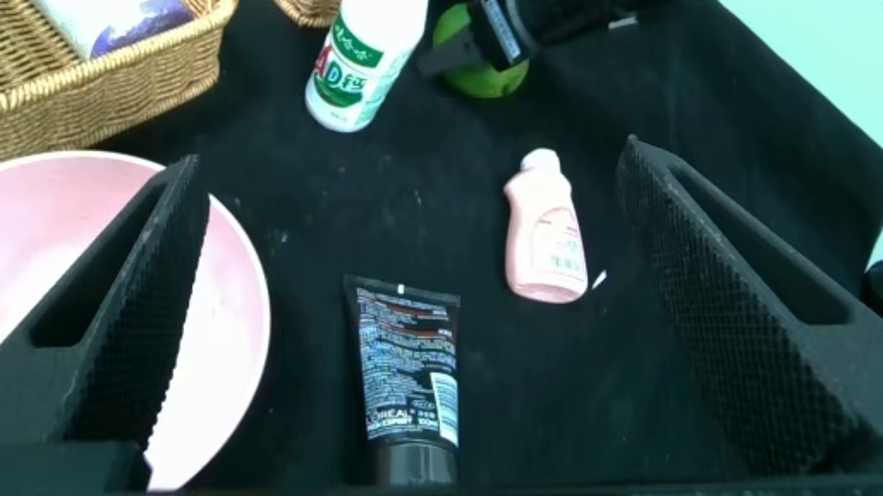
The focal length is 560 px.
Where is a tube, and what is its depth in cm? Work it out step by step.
Pixel: (402, 316)
Opposite edges: (363, 381), (456, 381)
Apparent span = 456 - 363 = 93 px
Real span: about 5.0 cm
Depth = focal length * real span / apparent span = 560 * 5.0 / 93 = 30.1 cm
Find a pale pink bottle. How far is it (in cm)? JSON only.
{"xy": [547, 272], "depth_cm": 35.4}
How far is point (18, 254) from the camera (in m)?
0.252
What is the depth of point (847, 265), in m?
0.512
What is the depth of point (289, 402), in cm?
28.5
